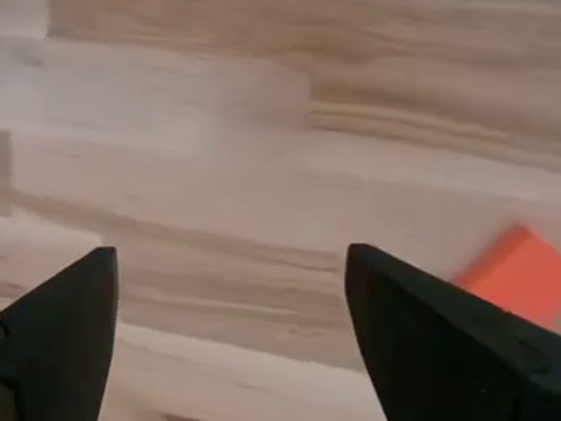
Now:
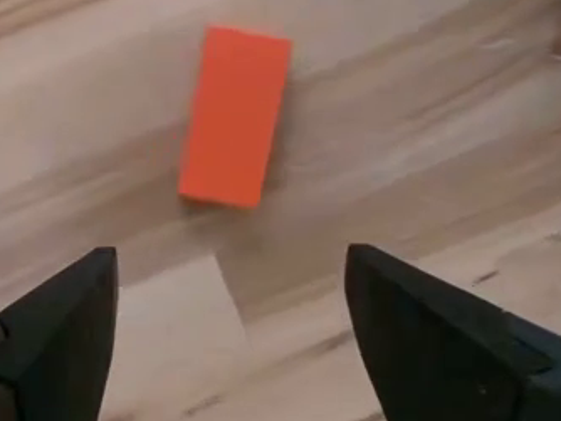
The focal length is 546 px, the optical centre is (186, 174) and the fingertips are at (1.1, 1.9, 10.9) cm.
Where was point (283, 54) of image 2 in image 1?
out of view
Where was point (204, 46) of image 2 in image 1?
[504, 233]
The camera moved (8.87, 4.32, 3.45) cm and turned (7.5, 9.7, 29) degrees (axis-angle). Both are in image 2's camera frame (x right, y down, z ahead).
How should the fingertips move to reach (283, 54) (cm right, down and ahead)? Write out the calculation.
Same point in image 1: out of view, so can't triangulate
Depth ≈ 18.7 cm
Right of the camera = (x - centre x) × depth / focal length = (283 - 186) × 18.7 / 546 = 3.3 cm
Down from the camera = (y - centre y) × depth / focal length = (54 - 174) × 18.7 / 546 = -4.1 cm
Offset = (right, down, depth) - fingertips = (3.3, -4.1, 18.7) - (1.1, 1.9, 10.9) = (2.2, -6.0, 7.8) cm
Would closing now pinch that exact spot? no
